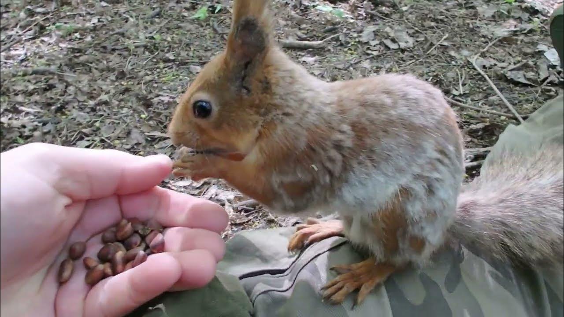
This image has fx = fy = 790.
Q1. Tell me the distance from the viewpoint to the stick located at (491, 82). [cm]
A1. About 105 centimeters

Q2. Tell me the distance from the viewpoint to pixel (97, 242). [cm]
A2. About 68 centimeters

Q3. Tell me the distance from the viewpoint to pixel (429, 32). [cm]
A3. About 117 centimeters

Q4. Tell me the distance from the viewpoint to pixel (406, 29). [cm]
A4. About 117 centimeters

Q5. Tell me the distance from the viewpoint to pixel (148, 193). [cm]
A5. About 70 centimeters

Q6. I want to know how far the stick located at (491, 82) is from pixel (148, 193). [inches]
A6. About 22 inches

